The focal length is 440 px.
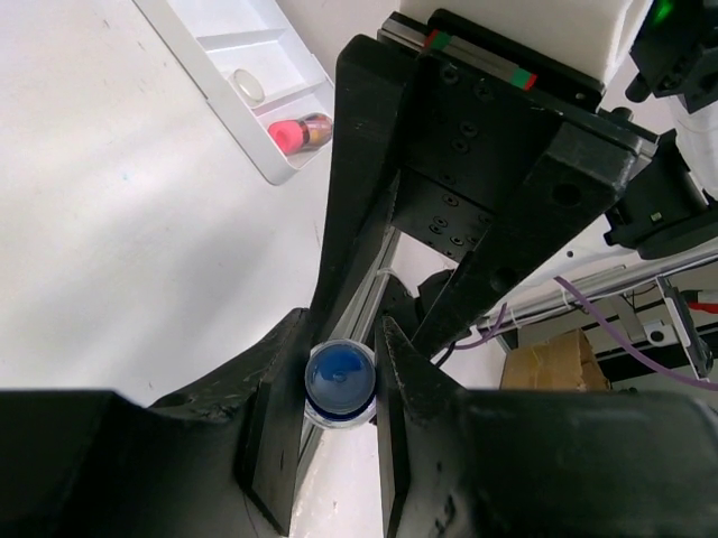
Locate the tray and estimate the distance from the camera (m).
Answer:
(212, 68), 0.516 m

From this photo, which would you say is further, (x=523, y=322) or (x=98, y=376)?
(x=523, y=322)

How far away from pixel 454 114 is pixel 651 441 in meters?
0.111

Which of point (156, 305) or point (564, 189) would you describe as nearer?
point (564, 189)

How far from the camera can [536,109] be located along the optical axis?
0.110m

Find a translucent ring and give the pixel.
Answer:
[247, 84]

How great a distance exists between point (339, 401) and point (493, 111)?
8.6 centimetres

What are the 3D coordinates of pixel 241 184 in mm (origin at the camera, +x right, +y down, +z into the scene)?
(-141, -107, 530)

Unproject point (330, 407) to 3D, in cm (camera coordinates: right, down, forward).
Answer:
(-0.7, 3.3, 10.8)

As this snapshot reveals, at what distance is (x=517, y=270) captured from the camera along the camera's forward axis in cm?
13.3

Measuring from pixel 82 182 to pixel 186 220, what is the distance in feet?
0.321

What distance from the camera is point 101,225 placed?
36.9 centimetres

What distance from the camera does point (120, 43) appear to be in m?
0.464

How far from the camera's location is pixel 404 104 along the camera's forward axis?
121mm

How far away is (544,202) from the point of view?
0.115 metres

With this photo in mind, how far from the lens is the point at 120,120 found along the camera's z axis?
427mm

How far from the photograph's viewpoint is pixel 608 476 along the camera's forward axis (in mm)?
30

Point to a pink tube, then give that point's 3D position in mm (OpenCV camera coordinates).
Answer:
(298,131), at (-81, -192, 596)

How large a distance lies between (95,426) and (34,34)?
500 millimetres

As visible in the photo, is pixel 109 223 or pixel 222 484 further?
pixel 109 223
